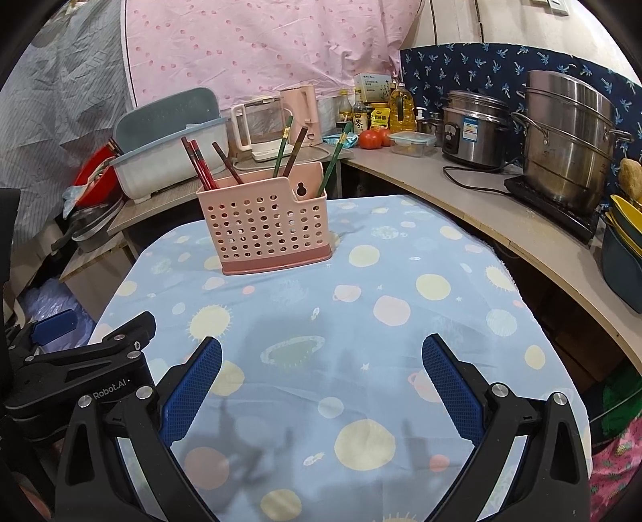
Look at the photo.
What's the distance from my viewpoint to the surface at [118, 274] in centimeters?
64.0

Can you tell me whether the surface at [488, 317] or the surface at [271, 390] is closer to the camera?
surface at [271, 390]

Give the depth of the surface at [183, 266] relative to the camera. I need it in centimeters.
42.7

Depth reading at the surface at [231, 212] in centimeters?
33.1

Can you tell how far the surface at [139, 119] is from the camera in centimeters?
57.0

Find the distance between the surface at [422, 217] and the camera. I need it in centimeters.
49.6

